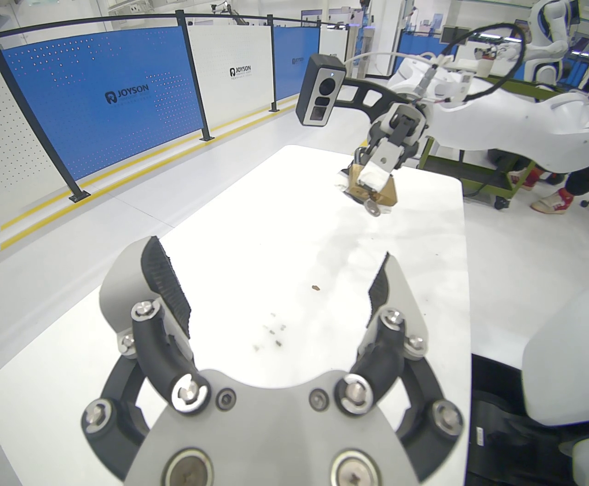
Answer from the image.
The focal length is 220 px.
(1) How far is pixel (58, 304) away from pixel (489, 117), in cm? Just the number.
Solution: 170.4
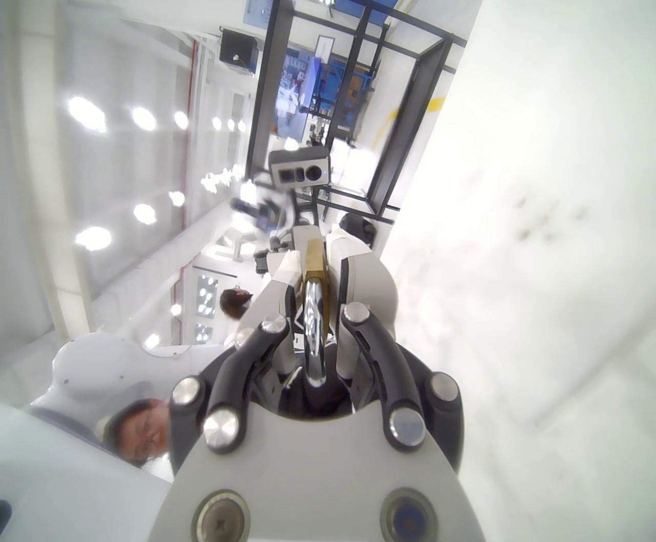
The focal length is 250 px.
(2) How far is pixel (108, 322) away from pixel (569, 128), in cm? Just the number.
Solution: 514.2
